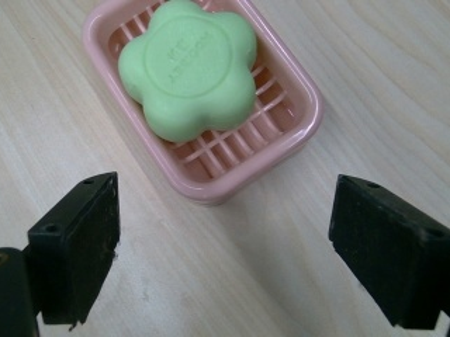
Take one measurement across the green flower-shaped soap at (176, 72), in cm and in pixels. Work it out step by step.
Physical size ≈ 6.0 cm
Endpoints: (118, 72), (251, 72)
Size in pixels = 251 − 118 = 133 px
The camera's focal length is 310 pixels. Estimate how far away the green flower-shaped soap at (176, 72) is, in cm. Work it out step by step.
Depth = focal length × physical size ÷ size in pixels = 310 × 6.0 ÷ 133 = 14.0 cm
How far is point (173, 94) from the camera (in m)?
0.131
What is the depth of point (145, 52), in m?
0.135
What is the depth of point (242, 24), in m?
0.136
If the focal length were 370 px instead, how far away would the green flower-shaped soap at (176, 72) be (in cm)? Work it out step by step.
Depth = focal length × physical size ÷ size in pixels = 370 × 6.0 ÷ 133 = 16.7 cm
